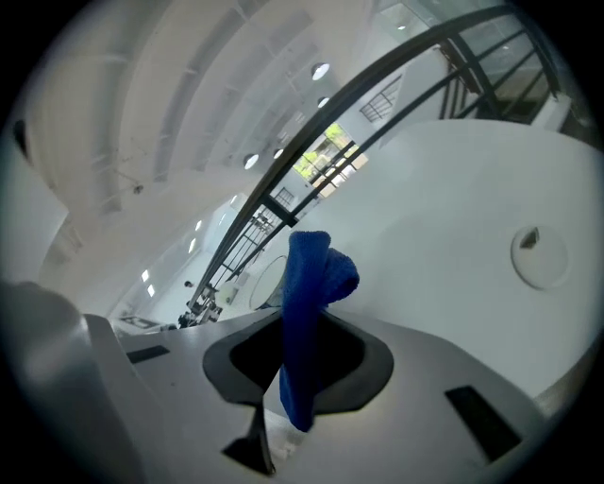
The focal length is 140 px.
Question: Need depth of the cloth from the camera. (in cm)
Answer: 9.2 cm

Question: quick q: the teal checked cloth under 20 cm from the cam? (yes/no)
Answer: not in this picture

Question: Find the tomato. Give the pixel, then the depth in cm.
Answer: tomato not visible

